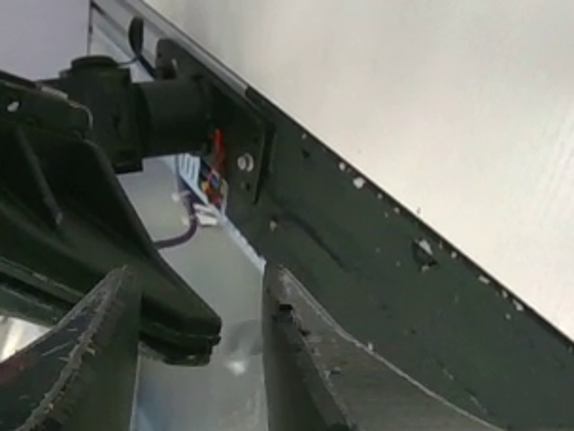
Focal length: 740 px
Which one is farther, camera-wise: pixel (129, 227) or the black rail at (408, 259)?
the black rail at (408, 259)
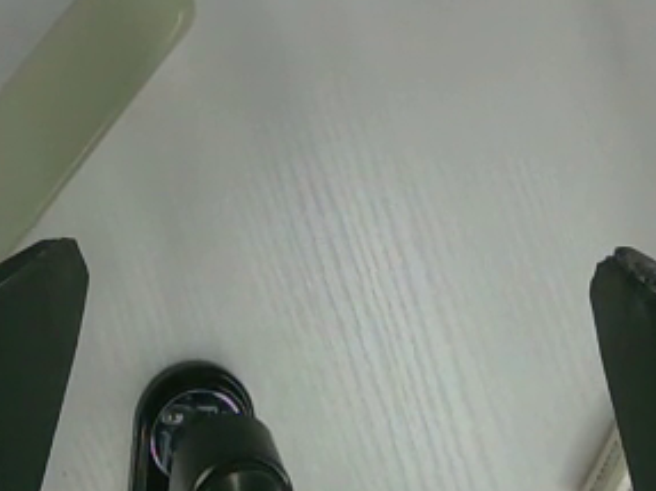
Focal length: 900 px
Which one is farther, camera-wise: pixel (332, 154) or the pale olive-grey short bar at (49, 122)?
pixel (332, 154)
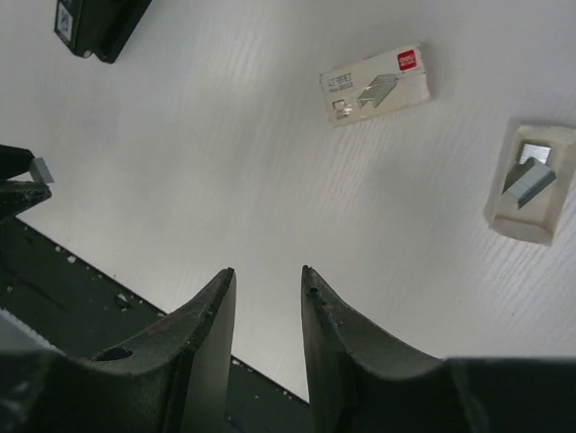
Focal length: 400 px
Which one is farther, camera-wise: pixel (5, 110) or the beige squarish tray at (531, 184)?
pixel (5, 110)
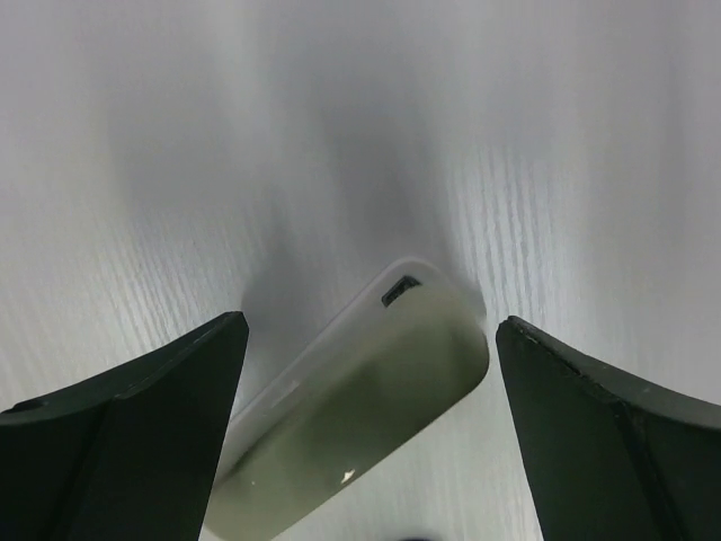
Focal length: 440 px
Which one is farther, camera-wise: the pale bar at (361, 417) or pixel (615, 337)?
pixel (615, 337)
